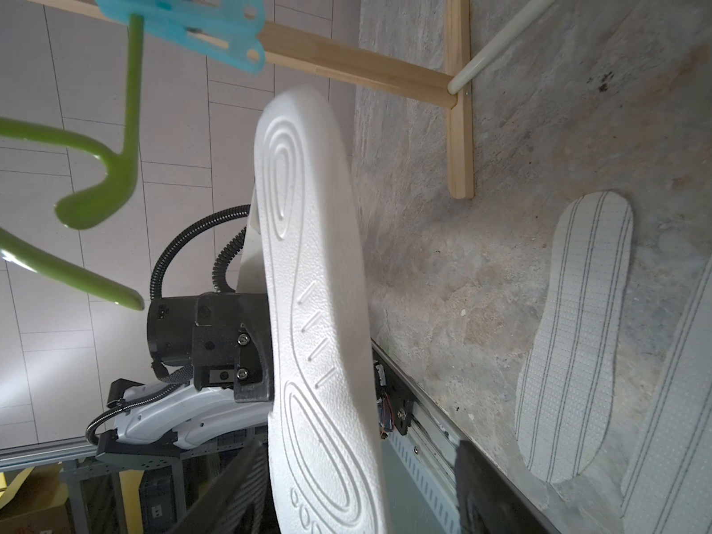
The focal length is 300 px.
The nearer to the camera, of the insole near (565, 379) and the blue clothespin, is the blue clothespin.
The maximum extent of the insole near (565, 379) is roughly 22 centimetres.
